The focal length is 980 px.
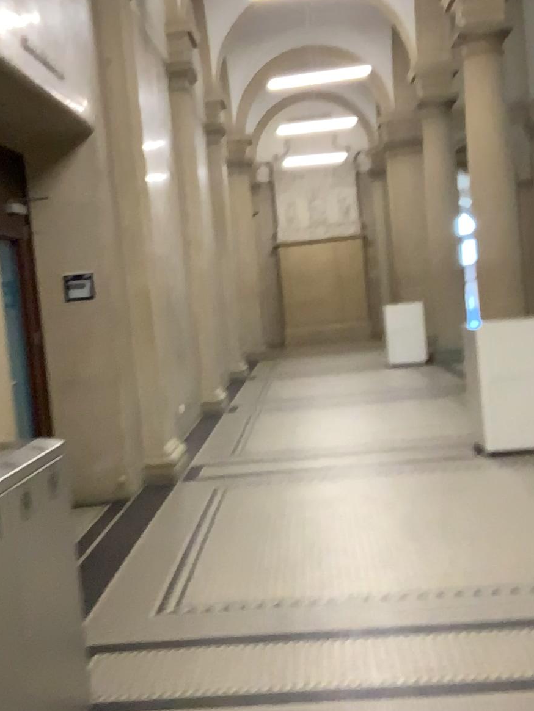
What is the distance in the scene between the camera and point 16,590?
262 cm

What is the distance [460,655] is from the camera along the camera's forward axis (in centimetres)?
375

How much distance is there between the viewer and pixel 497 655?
371 cm

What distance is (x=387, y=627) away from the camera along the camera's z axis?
410 cm

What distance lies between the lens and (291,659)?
3.82 m

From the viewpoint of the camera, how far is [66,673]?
299cm

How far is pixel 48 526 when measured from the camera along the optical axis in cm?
290
